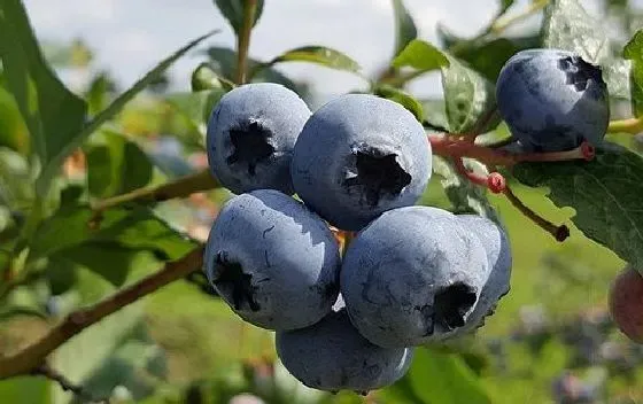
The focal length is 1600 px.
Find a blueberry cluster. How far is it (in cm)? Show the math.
Pixel: (305, 256)
Opposite edges: (223, 98), (434, 341)
Apparent span = sqrt((434 - 223)^2 + (341 - 98)^2) = 322 px
Actual span ≈ 3.4 cm
Distance from the camera = focal length * actual span / apparent span = 1600 * 3.4 / 322 = 16.9 cm
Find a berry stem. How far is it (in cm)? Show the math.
Pixel: (501, 155)
Opposite edges: (432, 147), (593, 157)
Apparent span = sqrt((593 - 432)^2 + (157 - 147)^2) = 161 px
Actual span ≈ 1.9 cm
Distance from the camera = focal length * actual span / apparent span = 1600 * 1.9 / 161 = 18.9 cm
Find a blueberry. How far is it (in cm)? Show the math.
Pixel: (412, 277)
Opposite edges: (351, 318), (475, 234)
Apparent span = sqrt((475 - 351)^2 + (318 - 234)^2) = 150 px
Actual span ≈ 1.6 cm
Distance from the camera = focal length * actual span / apparent span = 1600 * 1.6 / 150 = 17.1 cm
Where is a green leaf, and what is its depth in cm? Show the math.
Pixel: (110, 110)
Opposite edges: (37, 181), (214, 32)
Apparent span = sqrt((214 - 37)^2 + (181 - 32)^2) = 231 px
Actual span ≈ 3.2 cm
Distance from the camera = focal length * actual span / apparent span = 1600 * 3.2 / 231 = 22.2 cm
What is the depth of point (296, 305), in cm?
16.8
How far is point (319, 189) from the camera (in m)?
0.170
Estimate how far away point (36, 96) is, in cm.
23.8
